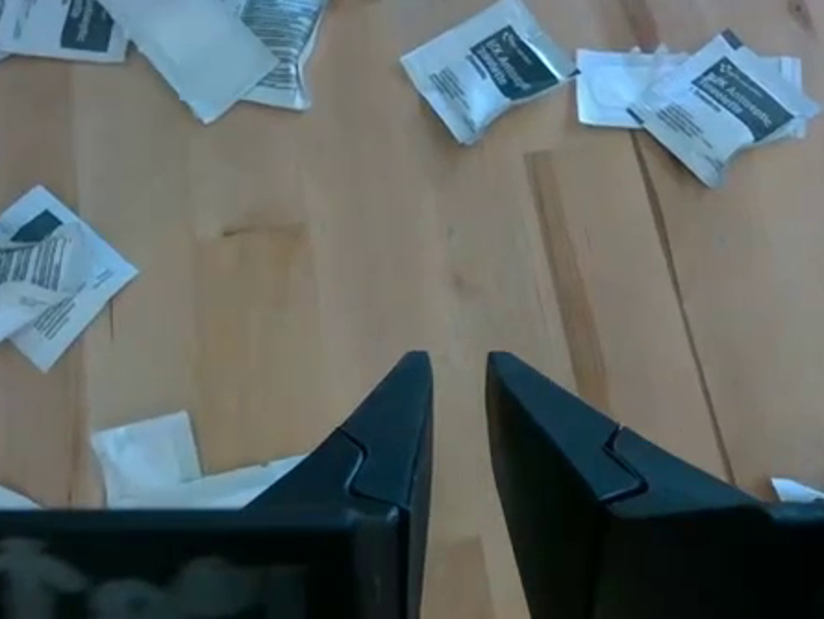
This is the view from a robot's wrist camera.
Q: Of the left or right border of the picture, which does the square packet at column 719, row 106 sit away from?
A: left
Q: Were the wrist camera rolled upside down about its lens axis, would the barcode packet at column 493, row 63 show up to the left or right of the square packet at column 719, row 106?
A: right
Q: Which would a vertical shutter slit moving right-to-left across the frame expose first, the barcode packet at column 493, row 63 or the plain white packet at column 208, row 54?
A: the barcode packet
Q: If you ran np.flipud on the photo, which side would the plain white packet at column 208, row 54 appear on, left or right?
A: left
